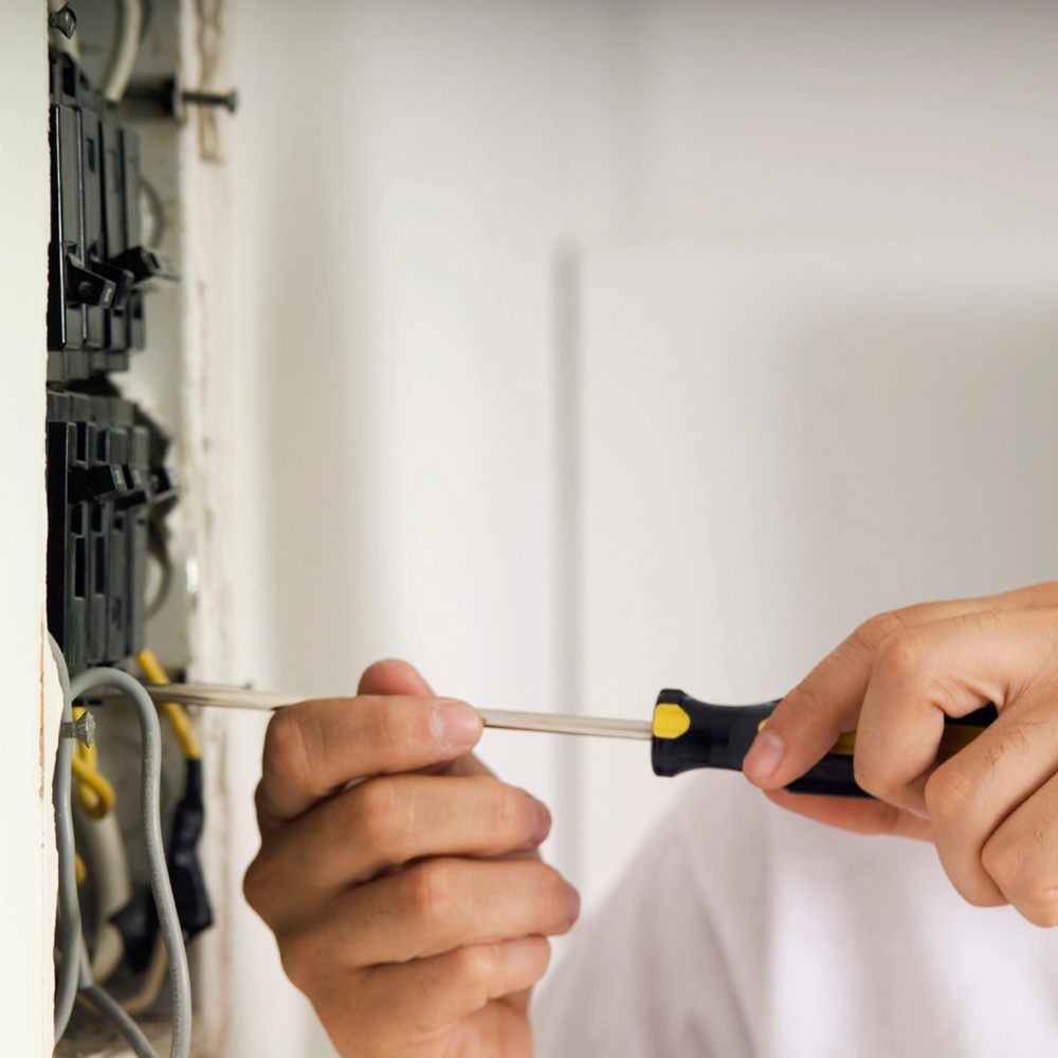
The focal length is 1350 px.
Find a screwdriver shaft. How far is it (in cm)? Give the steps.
Location: (487, 713)
Edge pixels: (144, 688), (648, 730)
Span in pixels = sqrt((648 - 144)^2 + (730 - 688)^2) = 506 px
Real span: about 12.5 cm
Distance from the camera = focal length * real span / span in pixels = 1350 * 12.5 / 506 = 33.3 cm
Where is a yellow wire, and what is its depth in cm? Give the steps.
Location: (171, 707)
Edge pixels: (143, 650), (197, 759)
Span in pixels = sqrt((197 - 143)^2 + (759 - 650)^2) = 122 px
Real span: about 3.8 cm
Distance from the camera = focal length * real span / span in pixels = 1350 * 3.8 / 122 = 42.0 cm
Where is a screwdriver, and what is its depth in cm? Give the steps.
Location: (671, 728)
Edge pixels: (150, 690), (963, 747)
Span in pixels = sqrt((963 - 150)^2 + (747 - 690)^2) = 815 px
Real span: about 20.8 cm
Distance from the camera = focal length * real span / span in pixels = 1350 * 20.8 / 815 = 34.5 cm
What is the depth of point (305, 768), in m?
0.351
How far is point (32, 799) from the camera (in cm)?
26.5
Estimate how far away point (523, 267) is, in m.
0.548
